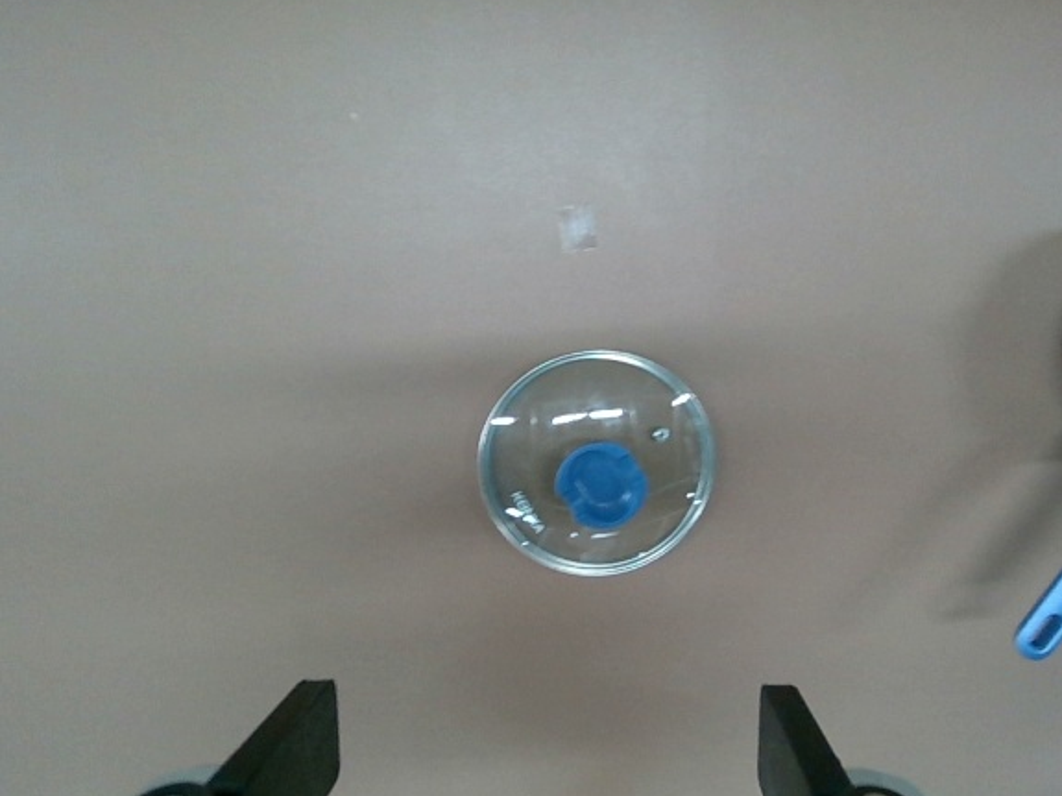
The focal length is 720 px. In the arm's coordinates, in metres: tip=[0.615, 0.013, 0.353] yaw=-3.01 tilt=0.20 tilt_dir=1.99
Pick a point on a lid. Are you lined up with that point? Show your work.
Lid: at (595, 462)
Spot straight below the gripper: (553, 377)
Offset right in the image ≈ 0.027 m
Offset up in the image ≈ -0.049 m
Image right, in the arm's axes = (cos(yaw), sin(yaw)) = (cos(-3.01), sin(-3.01)) = (-0.991, -0.131)
Image up, in the arm's axes = (-sin(yaw), cos(yaw)) = (0.131, -0.991)
Move = offset right × image right + offset up × image up = 0.027 × (-0.991, -0.131) + (-0.049) × (0.131, -0.991) = (-0.033, 0.045) m
New position = tip + move = (0.615, 0.013) + (-0.033, 0.045) = (0.582, 0.058) m
Length of the move = √((-0.033)² + 0.045²) = 0.056 m
Lined up (within 0.02 m)? 0.056 ≥ 0.02, so no
